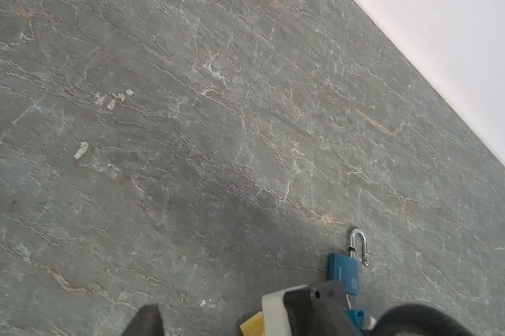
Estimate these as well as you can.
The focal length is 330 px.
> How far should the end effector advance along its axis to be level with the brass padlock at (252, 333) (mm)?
125 millimeters.
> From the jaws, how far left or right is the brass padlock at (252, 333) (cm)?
Right: 2.0 centimeters.
